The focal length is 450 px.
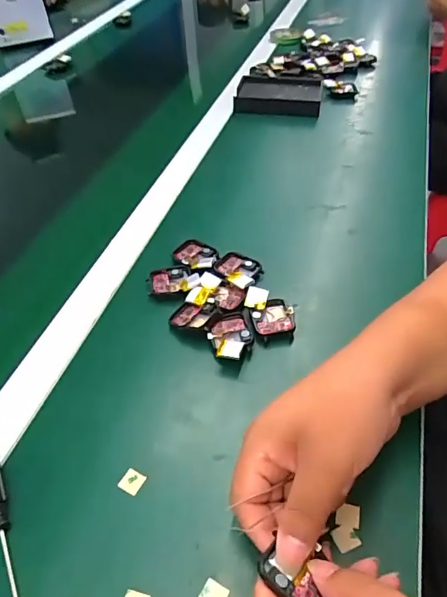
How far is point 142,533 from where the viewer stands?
0.953 feet

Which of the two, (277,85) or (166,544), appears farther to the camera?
(277,85)

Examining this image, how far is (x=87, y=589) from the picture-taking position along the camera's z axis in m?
0.268

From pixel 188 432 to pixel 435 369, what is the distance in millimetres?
186

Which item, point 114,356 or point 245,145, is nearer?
point 114,356

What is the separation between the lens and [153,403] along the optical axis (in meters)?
0.366

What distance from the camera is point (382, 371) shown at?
26.6 centimetres

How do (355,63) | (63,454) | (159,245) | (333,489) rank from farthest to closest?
(355,63), (159,245), (63,454), (333,489)

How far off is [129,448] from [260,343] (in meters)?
0.144

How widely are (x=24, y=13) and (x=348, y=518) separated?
1216 millimetres

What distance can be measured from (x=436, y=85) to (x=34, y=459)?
1131mm

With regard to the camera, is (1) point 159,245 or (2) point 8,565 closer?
(2) point 8,565

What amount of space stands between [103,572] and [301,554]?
5.09 inches

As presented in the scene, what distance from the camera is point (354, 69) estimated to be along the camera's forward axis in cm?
85.7

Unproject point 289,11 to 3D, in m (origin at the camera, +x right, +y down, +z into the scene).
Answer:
(0.164, -0.702, 1.183)

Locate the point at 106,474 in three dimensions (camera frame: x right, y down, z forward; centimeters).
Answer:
(-8.5, 12.9, 32.0)

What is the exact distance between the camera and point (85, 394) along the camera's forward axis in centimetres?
36.4

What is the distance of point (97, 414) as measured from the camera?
0.351 m

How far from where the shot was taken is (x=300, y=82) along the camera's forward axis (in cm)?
79.8

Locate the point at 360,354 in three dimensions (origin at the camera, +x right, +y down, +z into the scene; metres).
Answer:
(0.086, 0.036, 0.279)

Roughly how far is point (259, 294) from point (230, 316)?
3.6 centimetres

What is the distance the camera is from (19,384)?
15.06 inches

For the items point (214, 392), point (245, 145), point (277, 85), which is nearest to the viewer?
point (214, 392)
